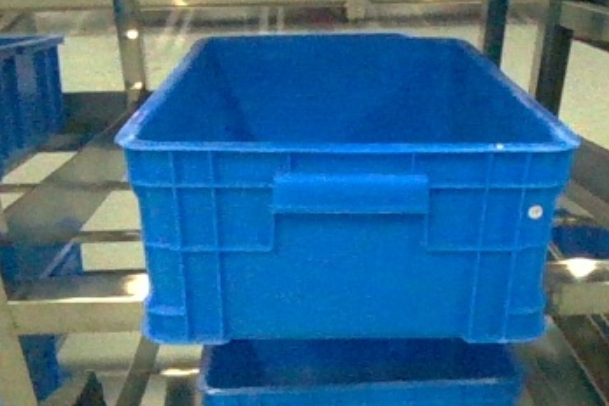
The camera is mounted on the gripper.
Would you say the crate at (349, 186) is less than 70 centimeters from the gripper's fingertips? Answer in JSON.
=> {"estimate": true}
